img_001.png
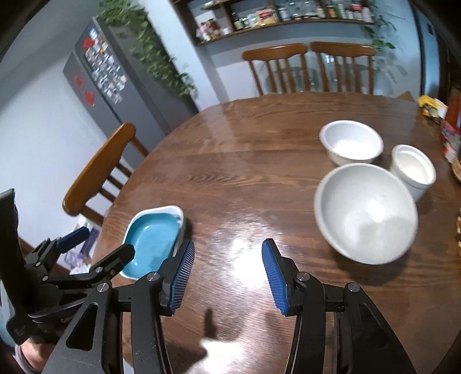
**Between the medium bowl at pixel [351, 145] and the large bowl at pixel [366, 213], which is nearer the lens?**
the large bowl

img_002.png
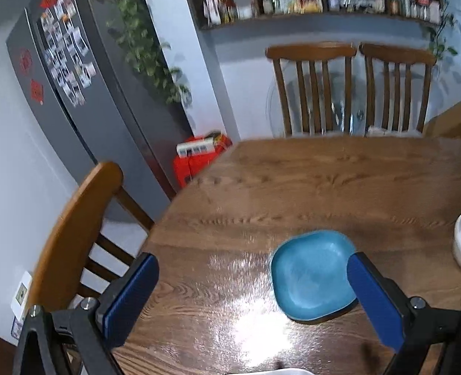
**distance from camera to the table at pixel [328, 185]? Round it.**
42 centimeters

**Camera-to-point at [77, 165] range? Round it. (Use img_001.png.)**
127 centimeters

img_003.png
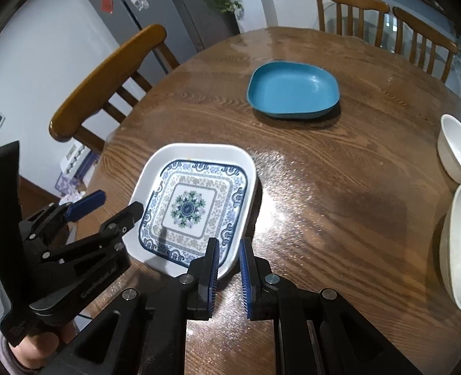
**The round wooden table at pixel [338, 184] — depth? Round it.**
18 centimeters

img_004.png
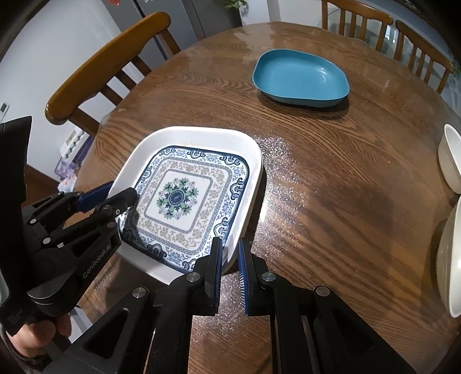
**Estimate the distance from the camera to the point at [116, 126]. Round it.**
26 centimeters

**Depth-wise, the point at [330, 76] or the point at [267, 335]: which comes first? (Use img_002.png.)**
the point at [267, 335]

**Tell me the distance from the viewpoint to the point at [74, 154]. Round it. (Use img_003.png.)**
108 centimeters

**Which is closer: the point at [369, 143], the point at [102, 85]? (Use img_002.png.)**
the point at [369, 143]

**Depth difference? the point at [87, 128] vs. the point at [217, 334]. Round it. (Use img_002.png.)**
74 centimeters

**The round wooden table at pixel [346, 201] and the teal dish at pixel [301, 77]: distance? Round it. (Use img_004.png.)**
19 centimeters

